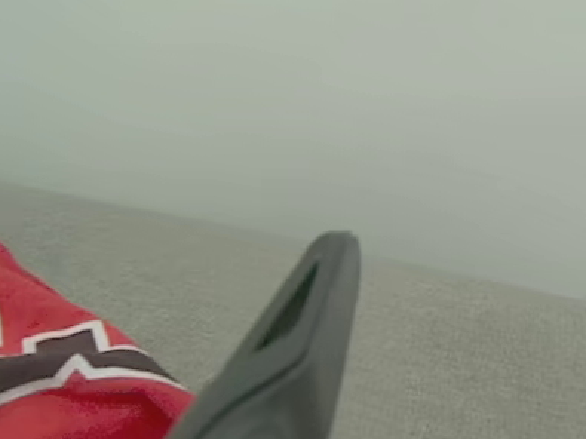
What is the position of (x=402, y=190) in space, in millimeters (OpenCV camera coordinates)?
(99, -27, 659)

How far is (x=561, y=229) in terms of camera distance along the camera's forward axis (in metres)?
0.613

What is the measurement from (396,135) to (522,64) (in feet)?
0.425

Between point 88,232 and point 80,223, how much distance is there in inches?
0.72

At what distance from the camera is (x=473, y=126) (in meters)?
0.612

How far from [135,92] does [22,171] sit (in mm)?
161

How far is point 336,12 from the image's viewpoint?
626mm

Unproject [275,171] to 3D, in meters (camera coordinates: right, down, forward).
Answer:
(-0.013, -0.045, 0.703)

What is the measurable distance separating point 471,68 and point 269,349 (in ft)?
1.789

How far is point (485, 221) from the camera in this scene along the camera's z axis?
2.096ft

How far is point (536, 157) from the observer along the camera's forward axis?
60.0 centimetres

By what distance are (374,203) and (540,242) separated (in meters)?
0.158

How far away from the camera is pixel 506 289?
467mm

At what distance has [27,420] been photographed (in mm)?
199

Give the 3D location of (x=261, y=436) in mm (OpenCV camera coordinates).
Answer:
(-3, 24, 83)

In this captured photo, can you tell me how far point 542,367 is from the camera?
37.2cm

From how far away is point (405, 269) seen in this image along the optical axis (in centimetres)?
48.9
